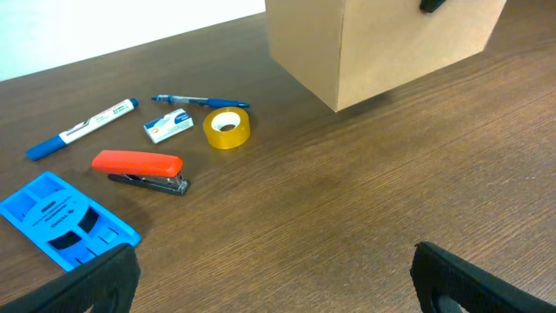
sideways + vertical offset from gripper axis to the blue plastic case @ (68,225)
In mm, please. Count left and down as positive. [177, 83]
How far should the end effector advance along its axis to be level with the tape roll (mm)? 251
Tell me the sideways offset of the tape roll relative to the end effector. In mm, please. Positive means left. 64
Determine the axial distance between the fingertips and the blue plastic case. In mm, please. 115
